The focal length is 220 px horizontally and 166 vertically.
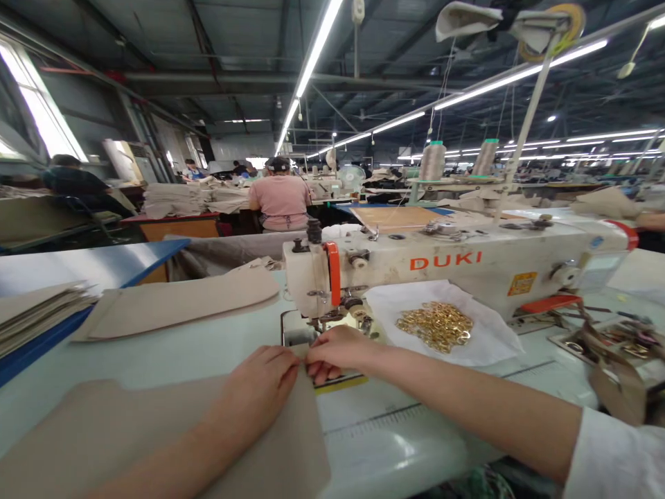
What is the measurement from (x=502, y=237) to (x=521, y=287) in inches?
5.14

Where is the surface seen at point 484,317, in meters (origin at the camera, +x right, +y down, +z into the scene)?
(0.248, 0.147, 0.349)

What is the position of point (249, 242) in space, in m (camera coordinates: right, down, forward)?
(-0.375, -0.043, 1.043)

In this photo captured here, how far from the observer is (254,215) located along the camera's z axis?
2.060 meters

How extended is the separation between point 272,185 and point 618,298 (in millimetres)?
1671

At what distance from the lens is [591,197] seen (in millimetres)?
1077

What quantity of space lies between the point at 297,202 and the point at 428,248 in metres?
1.440

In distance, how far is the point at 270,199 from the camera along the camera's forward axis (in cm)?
156.0

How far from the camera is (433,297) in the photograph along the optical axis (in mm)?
459

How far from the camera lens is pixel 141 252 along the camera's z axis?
2544mm

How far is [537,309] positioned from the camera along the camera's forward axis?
0.341 m

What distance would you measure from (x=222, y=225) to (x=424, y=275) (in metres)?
1.648

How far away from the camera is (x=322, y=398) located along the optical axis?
0.897 ft

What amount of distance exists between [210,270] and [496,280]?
1.145 m

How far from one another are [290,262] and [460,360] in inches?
11.51

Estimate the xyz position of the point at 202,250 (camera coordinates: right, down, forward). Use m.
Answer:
(-0.577, 0.001, 1.040)

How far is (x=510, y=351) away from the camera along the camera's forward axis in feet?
0.970

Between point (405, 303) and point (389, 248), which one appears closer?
point (389, 248)

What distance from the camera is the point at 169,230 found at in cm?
160.6
